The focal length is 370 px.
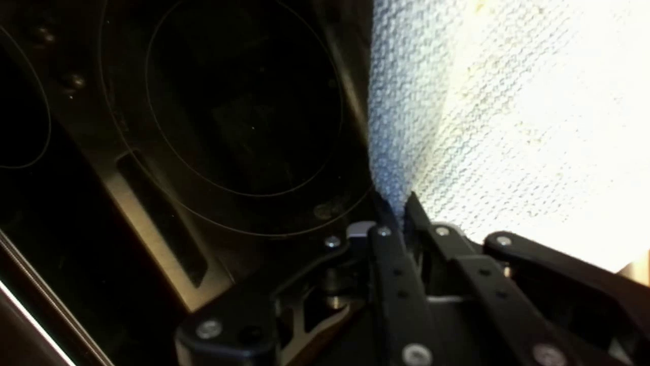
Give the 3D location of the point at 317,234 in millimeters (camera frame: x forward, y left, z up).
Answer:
(308, 8, -42)

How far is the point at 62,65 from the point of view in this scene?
302 mm

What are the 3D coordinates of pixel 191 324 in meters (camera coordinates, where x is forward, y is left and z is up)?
(0.086, 0.032, -0.033)

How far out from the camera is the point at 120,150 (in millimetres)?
327

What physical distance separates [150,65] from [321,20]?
13.8cm

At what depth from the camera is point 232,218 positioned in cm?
32.5

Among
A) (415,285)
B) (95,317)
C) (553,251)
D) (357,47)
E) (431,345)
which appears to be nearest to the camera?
(431,345)

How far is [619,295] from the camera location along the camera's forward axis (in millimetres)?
97

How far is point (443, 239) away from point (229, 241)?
25.2 cm

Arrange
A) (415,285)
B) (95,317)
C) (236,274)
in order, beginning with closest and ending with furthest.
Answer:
(415,285), (236,274), (95,317)

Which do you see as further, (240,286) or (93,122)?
(93,122)

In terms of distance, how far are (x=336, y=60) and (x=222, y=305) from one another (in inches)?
7.66

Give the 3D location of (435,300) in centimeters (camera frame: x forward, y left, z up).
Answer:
(9.7, -2.8, -3.0)

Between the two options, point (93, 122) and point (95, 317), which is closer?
point (93, 122)

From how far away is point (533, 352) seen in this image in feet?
0.232

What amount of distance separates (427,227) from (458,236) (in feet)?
0.039

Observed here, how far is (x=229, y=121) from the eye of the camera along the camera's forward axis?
286 millimetres

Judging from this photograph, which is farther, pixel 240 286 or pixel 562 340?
pixel 240 286

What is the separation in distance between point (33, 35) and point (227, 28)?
170 mm

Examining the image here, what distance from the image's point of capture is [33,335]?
1.414 ft

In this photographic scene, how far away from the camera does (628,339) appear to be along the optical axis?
0.091m

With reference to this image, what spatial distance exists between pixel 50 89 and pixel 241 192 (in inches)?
7.30

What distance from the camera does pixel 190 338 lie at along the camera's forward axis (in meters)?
0.081
